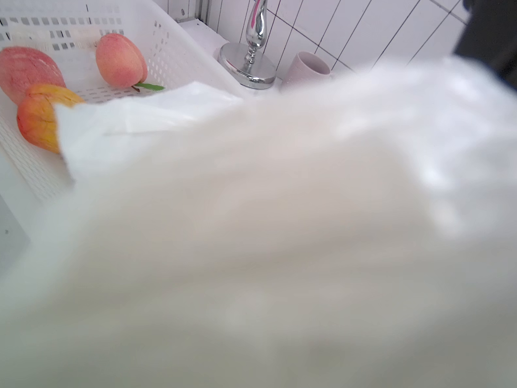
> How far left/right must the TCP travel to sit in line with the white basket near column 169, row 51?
0.144 m left
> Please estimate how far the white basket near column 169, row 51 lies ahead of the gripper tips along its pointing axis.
about 0.366 m
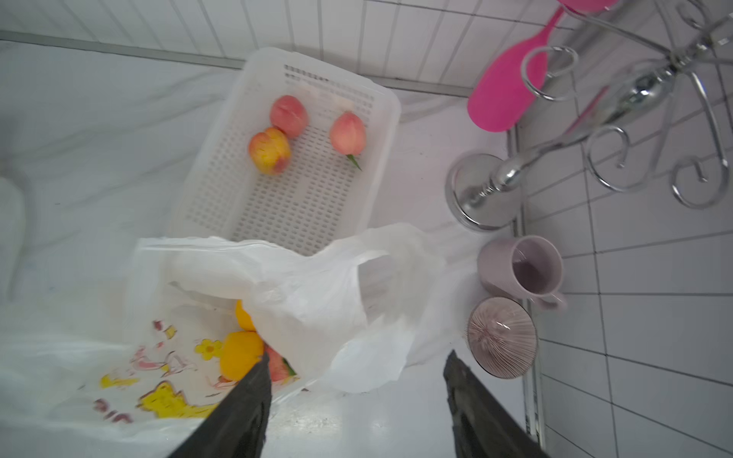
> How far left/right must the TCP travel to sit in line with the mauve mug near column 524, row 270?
0.284 m right
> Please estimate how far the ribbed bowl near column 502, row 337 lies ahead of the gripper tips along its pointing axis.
about 0.244 m
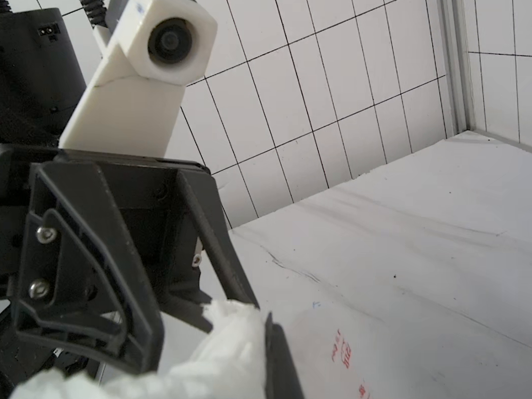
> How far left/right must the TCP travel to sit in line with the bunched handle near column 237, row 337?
0.006 m left
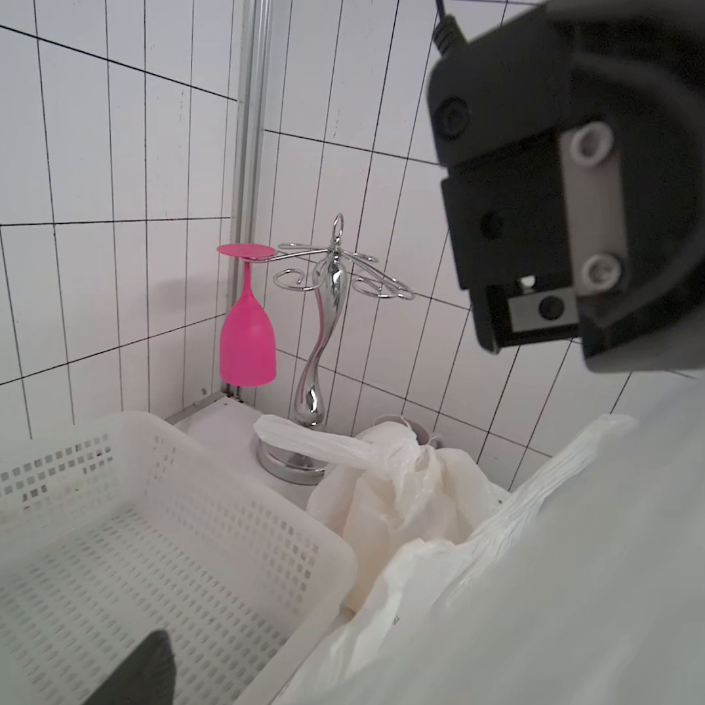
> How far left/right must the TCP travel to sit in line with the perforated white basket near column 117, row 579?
0.212 m left
